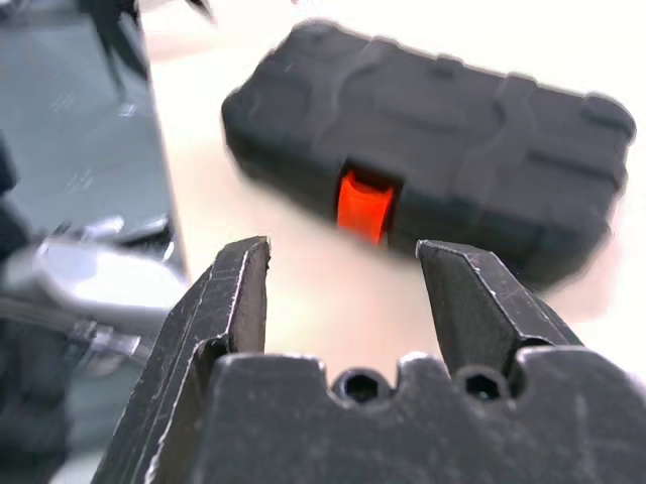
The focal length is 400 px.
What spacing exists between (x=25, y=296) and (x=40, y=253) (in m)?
0.047

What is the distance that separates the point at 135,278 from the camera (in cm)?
45.7

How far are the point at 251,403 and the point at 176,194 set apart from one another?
0.847 ft

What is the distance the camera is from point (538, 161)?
8.46 inches

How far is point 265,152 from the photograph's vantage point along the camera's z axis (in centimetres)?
24.9

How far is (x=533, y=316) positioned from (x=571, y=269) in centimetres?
15.6

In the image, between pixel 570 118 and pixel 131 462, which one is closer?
pixel 131 462

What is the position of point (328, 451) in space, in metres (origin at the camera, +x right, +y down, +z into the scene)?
(0.001, 0.025, 0.047)

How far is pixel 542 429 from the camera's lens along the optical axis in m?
0.050

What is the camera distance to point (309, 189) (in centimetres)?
24.2

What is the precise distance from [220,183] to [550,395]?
0.266 m

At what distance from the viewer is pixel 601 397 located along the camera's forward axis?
0.054m

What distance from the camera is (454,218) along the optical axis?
7.87 inches

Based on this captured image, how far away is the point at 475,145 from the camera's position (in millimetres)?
222

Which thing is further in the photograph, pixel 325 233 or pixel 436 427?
pixel 325 233

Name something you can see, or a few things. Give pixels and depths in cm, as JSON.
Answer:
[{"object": "shell", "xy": [366, 204], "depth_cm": 21.3}]

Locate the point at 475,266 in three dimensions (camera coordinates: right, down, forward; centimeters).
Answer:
(3.0, 0.5, 7.7)

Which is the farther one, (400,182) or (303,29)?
(303,29)
